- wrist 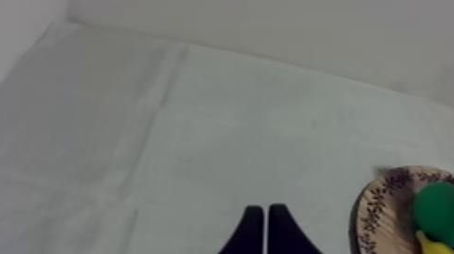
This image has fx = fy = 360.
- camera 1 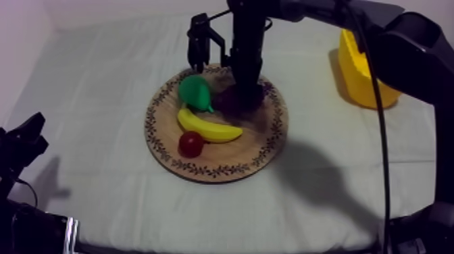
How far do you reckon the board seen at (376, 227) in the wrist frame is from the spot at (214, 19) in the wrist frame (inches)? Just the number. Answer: 18.0
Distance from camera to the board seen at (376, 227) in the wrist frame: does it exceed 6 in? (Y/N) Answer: Y
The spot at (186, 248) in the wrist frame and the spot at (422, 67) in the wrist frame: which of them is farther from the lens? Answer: spot at (422, 67) in the wrist frame
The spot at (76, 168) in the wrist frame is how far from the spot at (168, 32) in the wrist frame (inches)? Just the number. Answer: 14.6
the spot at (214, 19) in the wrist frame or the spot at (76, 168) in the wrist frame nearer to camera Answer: spot at (76, 168) in the wrist frame
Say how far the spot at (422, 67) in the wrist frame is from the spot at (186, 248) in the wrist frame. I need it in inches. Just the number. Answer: 24.1
